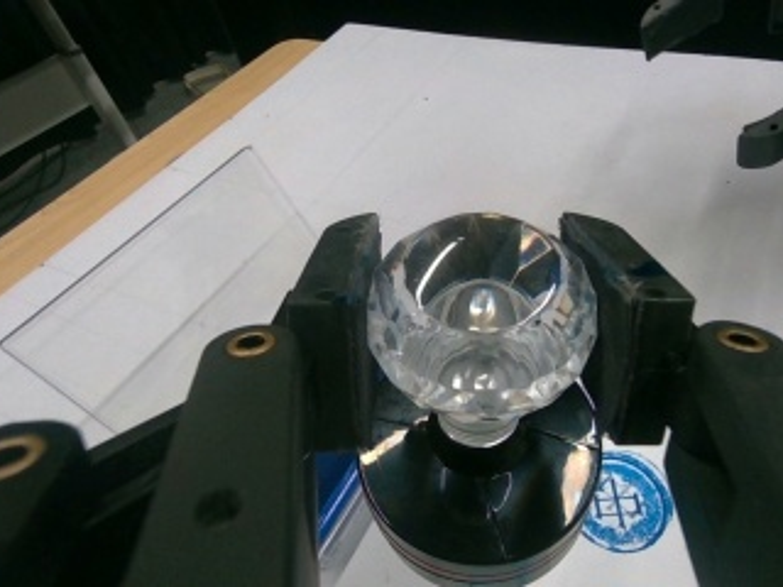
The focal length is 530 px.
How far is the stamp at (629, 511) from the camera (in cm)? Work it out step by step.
Actual size ~ 4.0 cm
Edge pixels: (618, 550), (645, 458)
Apparent size = sqrt((645 - 618)**2 + (550 - 458)**2) = 96 px
Depth = focal length * actual size / apparent size = 530 * 4.0 / 96 = 22.1 cm
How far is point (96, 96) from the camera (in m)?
1.52
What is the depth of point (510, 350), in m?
0.08
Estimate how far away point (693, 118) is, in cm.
40.1
